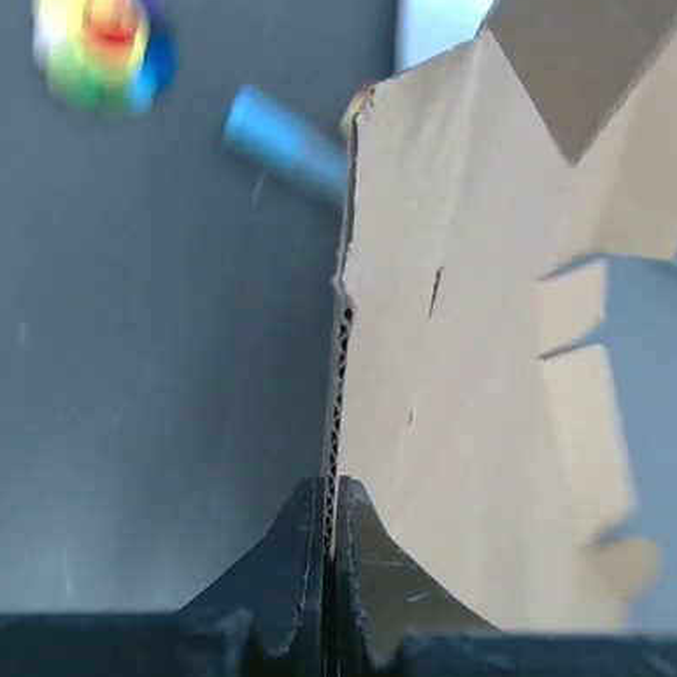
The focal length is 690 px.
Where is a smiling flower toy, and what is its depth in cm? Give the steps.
Pixel: (102, 39)
Opposite edges: (34, 49), (172, 49)
Size in pixels = 172 − 34 = 138 px
Physical size ≈ 7.0 cm
Distance from the camera = focal length × physical size ÷ size in pixels = 690 × 7.0 ÷ 138 = 35.0 cm
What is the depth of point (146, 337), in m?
0.35
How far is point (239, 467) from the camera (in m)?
0.38
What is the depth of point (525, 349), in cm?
51.2
